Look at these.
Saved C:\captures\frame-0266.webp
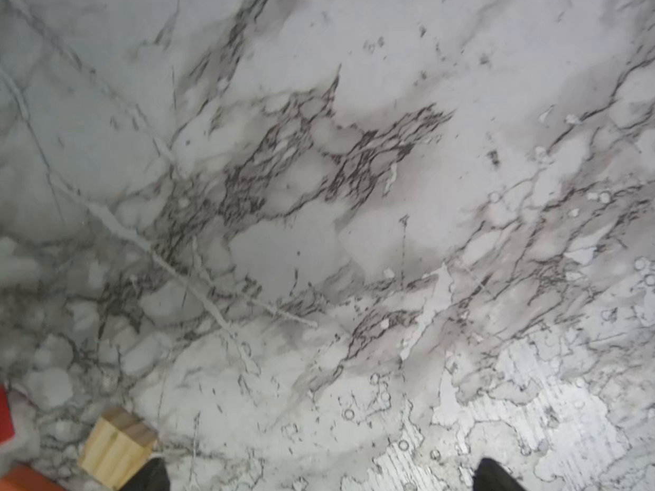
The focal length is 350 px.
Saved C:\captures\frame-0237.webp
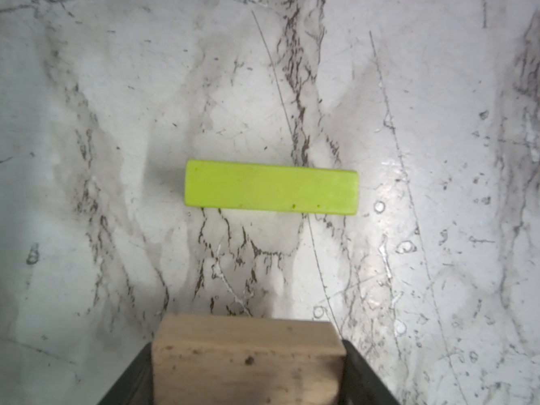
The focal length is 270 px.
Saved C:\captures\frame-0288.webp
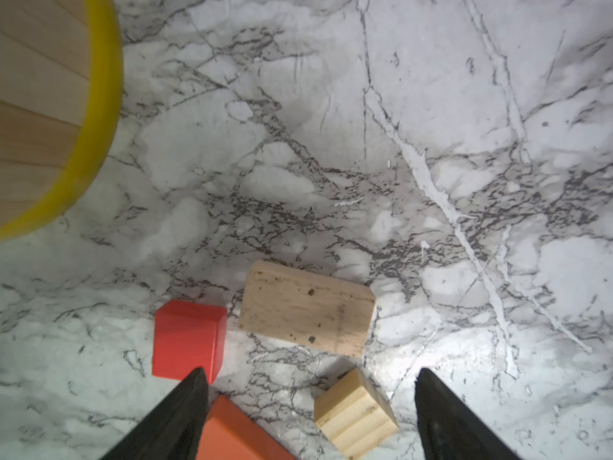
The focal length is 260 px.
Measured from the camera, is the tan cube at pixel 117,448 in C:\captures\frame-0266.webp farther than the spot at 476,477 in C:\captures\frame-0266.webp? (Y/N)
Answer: Y
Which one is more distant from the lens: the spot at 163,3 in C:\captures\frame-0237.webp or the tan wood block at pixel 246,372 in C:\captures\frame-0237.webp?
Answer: spot at 163,3 in C:\captures\frame-0237.webp
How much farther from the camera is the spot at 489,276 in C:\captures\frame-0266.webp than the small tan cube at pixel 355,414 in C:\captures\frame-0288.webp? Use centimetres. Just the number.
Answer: 5
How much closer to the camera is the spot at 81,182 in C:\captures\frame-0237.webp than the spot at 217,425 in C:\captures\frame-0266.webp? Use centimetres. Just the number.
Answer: 8
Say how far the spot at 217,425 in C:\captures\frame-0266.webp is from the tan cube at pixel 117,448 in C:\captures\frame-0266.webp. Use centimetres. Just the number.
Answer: 5
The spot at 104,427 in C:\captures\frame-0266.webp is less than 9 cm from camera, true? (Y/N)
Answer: N
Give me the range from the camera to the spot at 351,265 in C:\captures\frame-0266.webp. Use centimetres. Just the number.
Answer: 18
